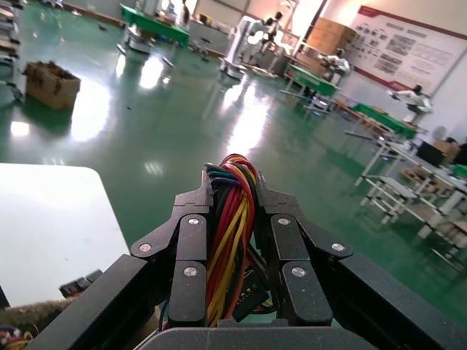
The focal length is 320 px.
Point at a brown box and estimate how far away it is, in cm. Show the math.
Pixel: (52, 85)
Edges: (41, 101), (60, 67)
Apparent size = √((60 - 41)² + (101 - 67)²) = 39 px
Actual size ≈ 36.0 cm
Distance from the camera = focal length · actual size / apparent size = 320 · 36.0 / 39 = 295.4 cm
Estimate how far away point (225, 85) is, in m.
6.30
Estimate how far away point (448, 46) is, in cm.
620.9
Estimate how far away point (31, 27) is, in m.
4.60
